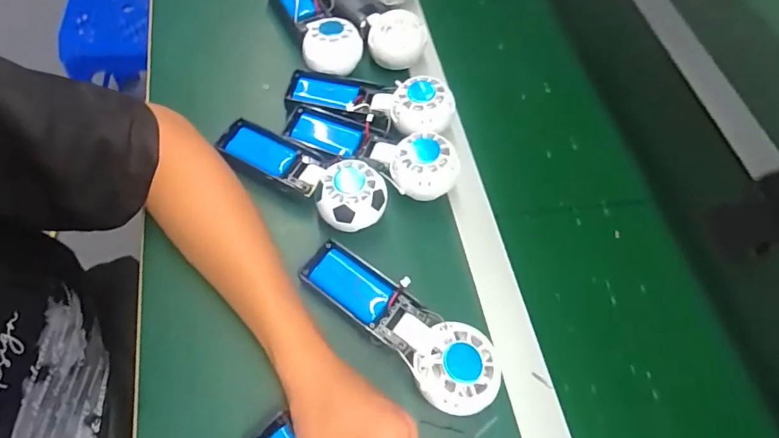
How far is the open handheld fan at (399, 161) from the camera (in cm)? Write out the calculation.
Endpoints: (285, 133), (459, 172)
Actual size ≈ 17.6 cm
Size in the image = sqrt((459 - 285)^2 + (172 - 133)^2) = 178 px
Focal length ≈ 460 px
Depth = focal length * actual size / size in the image = 460 * 17.6 / 178 = 45.5 cm
